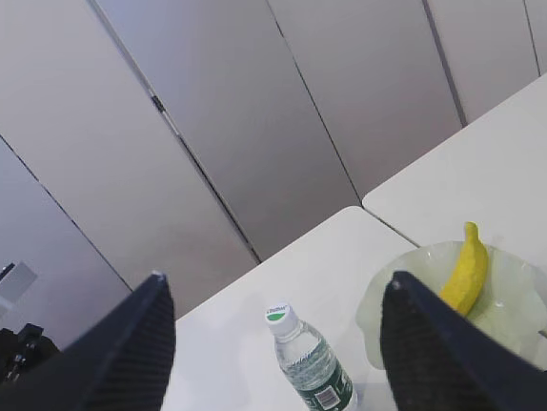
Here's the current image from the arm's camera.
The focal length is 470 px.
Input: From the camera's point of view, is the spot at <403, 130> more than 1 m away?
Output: Yes
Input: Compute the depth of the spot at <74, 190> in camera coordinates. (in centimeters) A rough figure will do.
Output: 125 cm
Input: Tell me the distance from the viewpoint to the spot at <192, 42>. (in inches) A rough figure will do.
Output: 47 in
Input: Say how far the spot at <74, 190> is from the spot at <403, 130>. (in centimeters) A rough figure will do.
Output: 101 cm
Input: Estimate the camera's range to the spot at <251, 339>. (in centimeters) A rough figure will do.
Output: 77 cm
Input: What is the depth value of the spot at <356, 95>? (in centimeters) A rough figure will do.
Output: 144 cm
